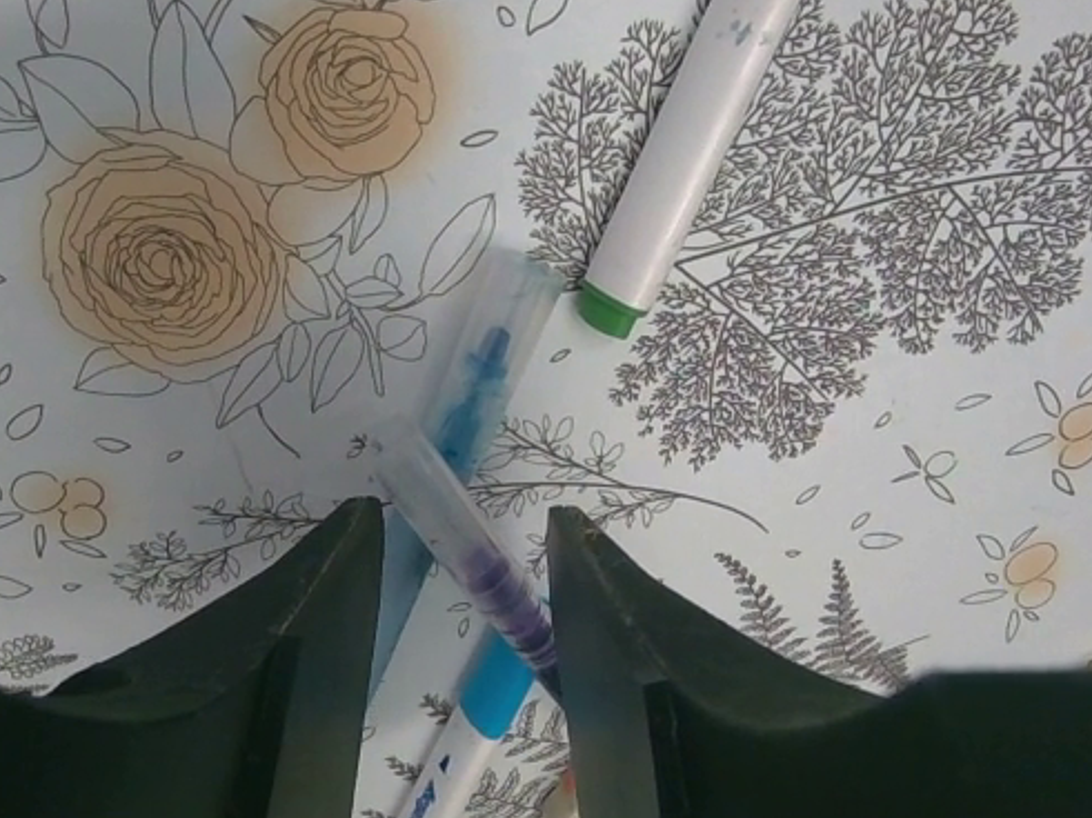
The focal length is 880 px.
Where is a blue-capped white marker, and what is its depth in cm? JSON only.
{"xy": [499, 683], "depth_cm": 18.3}
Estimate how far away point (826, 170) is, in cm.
15.3
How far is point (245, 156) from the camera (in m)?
0.139
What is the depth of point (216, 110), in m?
0.135
